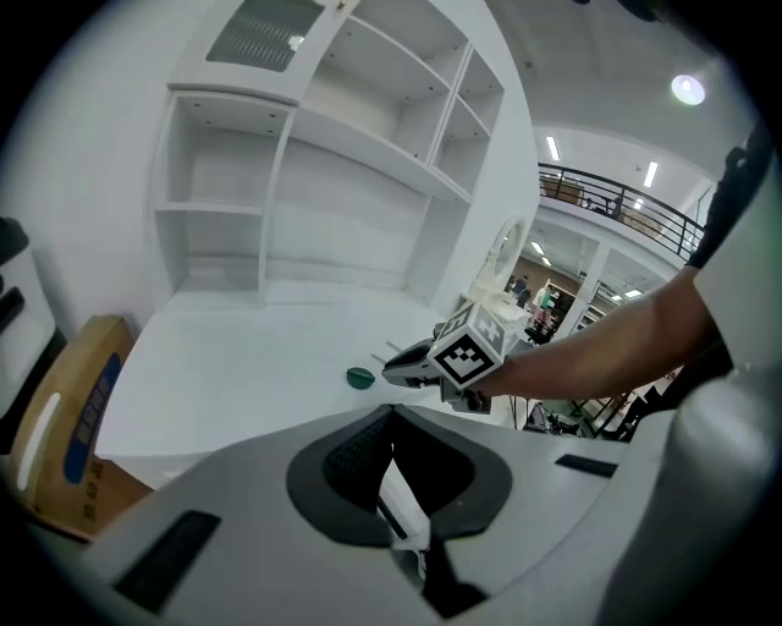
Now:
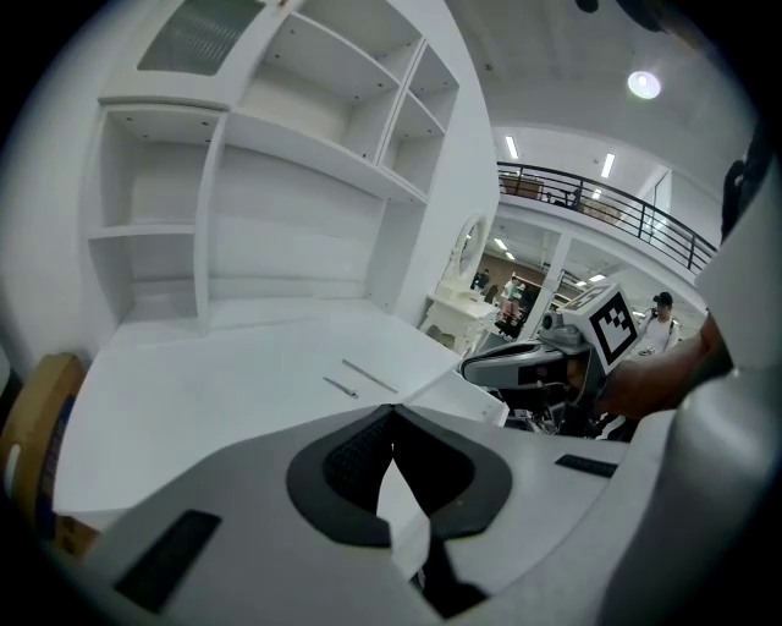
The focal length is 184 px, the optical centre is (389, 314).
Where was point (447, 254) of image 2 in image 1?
[484, 254]
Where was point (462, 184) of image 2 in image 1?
[503, 185]
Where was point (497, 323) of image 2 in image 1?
[527, 330]
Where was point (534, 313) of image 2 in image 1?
[566, 323]
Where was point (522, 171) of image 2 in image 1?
[563, 174]
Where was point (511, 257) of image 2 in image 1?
[547, 263]
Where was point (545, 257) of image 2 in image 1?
[582, 266]
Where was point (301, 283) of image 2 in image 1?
[346, 270]
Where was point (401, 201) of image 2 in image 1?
[445, 199]
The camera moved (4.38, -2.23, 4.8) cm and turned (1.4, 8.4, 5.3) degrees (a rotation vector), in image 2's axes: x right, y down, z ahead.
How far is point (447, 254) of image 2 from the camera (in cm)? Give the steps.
Same point in image 1: (484, 254)
Lens distortion: too large to triangulate
Depth ≈ 148.6 cm
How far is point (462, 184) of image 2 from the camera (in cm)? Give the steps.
Same point in image 1: (503, 185)
Lens distortion: too large to triangulate
Depth ≈ 118.2 cm
